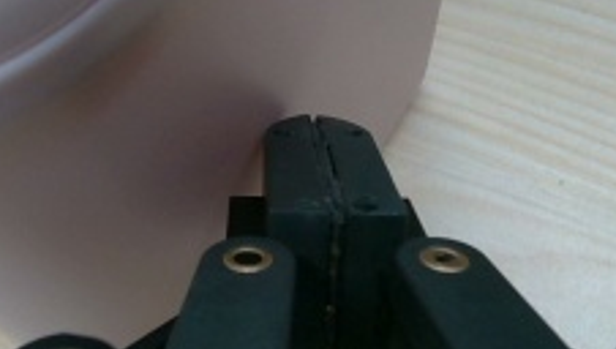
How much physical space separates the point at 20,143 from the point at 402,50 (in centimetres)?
12.3

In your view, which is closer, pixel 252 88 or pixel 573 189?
pixel 252 88

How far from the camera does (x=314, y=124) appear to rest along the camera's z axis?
0.111 meters

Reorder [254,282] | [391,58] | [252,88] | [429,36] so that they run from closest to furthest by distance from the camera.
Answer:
[254,282] → [252,88] → [391,58] → [429,36]

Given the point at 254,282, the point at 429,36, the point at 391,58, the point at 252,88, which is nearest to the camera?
the point at 254,282

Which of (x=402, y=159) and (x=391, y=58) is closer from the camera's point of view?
(x=391, y=58)

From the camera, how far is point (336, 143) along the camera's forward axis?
9.8 cm

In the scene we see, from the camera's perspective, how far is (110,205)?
0.263ft

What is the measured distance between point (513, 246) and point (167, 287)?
107 millimetres

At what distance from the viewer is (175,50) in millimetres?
70

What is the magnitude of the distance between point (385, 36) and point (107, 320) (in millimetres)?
90

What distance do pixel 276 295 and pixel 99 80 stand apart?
31 mm

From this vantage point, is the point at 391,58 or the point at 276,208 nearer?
the point at 276,208

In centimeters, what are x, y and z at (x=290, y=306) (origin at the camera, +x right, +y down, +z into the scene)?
(-0.2, 1.4, 6.5)

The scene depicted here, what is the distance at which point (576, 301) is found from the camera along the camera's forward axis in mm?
167

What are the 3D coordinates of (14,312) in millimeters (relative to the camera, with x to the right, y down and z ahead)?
(-49, 23, 97)

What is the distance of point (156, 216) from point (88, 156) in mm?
20

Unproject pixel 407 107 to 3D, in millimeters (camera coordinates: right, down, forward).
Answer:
(33, -23, 199)

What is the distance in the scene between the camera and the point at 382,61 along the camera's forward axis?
0.508ft

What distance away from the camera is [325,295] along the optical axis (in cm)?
8.3

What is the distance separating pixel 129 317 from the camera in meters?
0.110

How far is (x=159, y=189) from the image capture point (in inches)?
3.34
